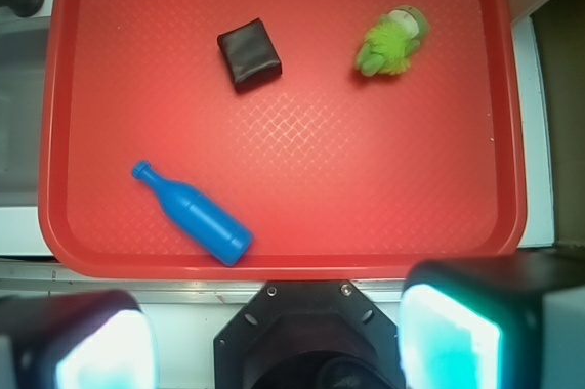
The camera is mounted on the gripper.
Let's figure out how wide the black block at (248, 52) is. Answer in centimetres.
about 4.3 centimetres

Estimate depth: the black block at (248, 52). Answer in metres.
about 0.280 metres

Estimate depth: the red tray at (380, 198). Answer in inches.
about 11.5 inches

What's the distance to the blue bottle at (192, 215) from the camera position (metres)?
about 0.266 metres

